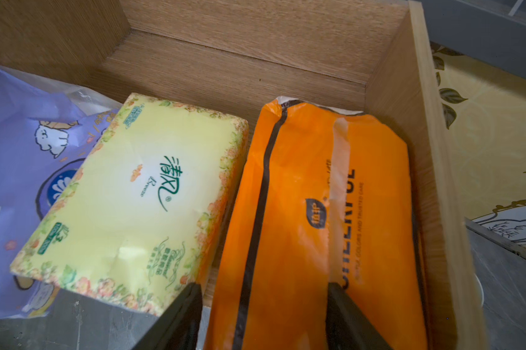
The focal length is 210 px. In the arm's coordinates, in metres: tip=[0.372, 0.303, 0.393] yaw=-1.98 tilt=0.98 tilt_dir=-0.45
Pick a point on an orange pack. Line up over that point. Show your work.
Orange pack: at (324, 195)
Going straight down, the gripper lands at: (260, 293)
Gap right in the picture ≈ 0.031 m
Gap up in the picture ≈ 0.041 m
Picture right, in the arm's axes = (cos(yaw), sin(yaw)) = (cos(-1.98), sin(-1.98)) = (-0.398, -0.917)
Picture up, in the arm's axes = (-sin(yaw), cos(yaw)) = (0.917, -0.398)
Move = gap right · picture right + gap up · picture up = 0.031 · (-0.398, -0.917) + 0.041 · (0.917, -0.398) = (0.025, -0.045) m
New position = tip + move = (0.372, 0.303) + (0.025, -0.045) = (0.397, 0.258) m
Length of the move = √(0.025² + (-0.045)²) = 0.051 m
Lined up to begin with (within 0.02 m)? 0.051 ≥ 0.02, so no
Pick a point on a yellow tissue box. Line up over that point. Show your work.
Yellow tissue box: at (124, 239)
Going straight down, the gripper lands at: (260, 293)
Gap right in the picture ≈ -0.070 m
Gap up in the picture ≈ 0.022 m
Picture right, in the arm's axes = (cos(yaw), sin(yaw)) = (cos(-1.98), sin(-1.98)) = (-0.398, -0.917)
Picture up, in the arm's axes = (-sin(yaw), cos(yaw)) = (0.917, -0.398)
Move = gap right · picture right + gap up · picture up = -0.070 · (-0.398, -0.917) + 0.022 · (0.917, -0.398) = (0.048, 0.055) m
New position = tip + move = (0.372, 0.303) + (0.048, 0.055) = (0.420, 0.358) m
Length of the move = √(0.048² + 0.055²) = 0.073 m
Lined up to begin with (within 0.02 m)? 0.073 ≥ 0.02, so no
